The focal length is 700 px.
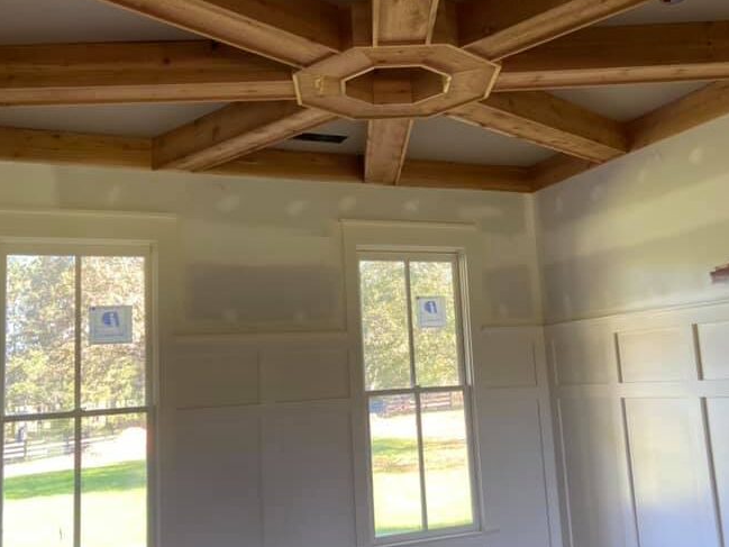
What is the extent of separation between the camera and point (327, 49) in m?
2.64

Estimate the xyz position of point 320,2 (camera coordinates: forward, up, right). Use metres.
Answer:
(2.63, 1.01, -0.16)

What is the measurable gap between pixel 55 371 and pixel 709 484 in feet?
11.7

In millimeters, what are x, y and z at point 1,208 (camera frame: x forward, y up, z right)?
(3795, 345, -1921)

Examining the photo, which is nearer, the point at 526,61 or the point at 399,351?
the point at 526,61

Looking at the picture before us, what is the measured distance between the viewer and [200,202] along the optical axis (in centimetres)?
422

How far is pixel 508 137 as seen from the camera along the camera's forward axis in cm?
437

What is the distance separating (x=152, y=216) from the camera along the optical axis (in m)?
4.09

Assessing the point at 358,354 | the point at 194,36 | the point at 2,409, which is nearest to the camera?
the point at 194,36

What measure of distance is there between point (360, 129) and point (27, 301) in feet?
6.74

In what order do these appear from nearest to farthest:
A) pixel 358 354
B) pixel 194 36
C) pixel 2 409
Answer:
pixel 194 36
pixel 2 409
pixel 358 354

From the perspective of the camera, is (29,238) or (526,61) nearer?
(526,61)

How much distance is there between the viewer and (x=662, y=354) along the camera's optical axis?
157 inches

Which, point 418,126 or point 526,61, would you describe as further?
point 418,126

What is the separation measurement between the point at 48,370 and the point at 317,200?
184 centimetres

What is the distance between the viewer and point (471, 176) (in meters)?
4.88

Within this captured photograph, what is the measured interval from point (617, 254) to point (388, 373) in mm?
1648

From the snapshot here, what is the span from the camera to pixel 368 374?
14.8 feet

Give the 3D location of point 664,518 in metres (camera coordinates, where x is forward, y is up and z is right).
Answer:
(3.95, -1.41, 1.73)

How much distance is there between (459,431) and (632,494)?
3.75 ft

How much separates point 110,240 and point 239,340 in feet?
3.01

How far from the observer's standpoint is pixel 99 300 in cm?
395

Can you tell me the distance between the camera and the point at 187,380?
13.1 ft
